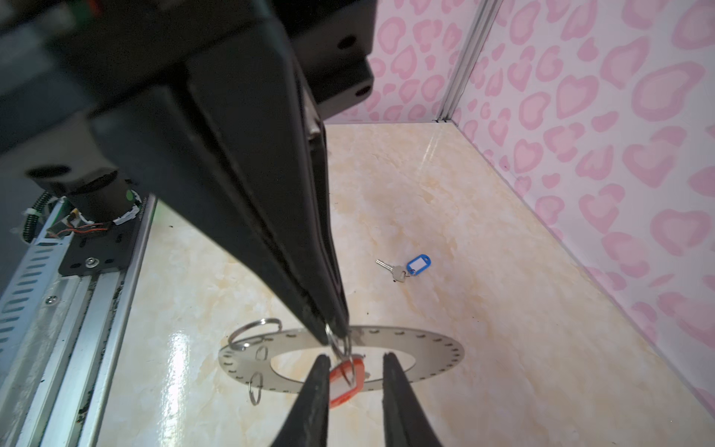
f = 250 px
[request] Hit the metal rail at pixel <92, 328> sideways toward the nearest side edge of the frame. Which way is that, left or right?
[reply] left
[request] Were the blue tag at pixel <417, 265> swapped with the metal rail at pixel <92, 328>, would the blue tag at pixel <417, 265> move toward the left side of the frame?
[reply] yes
